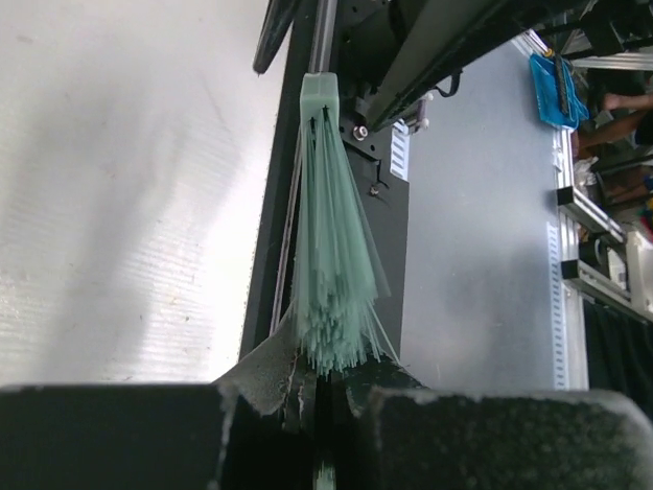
Between the point at (108, 301) and the point at (129, 39), the lens is nearest to the point at (108, 301).
Of the point at (136, 225) and the point at (246, 246), the more remote from the camera is the point at (246, 246).
Measured from the camera, the point at (455, 179) is 53.8 centimetres away.
The point at (376, 148) is at a depth of 44.3 centimetres.
From where the picture was taken, the point at (2, 182) is about 23.7 centimetres away.
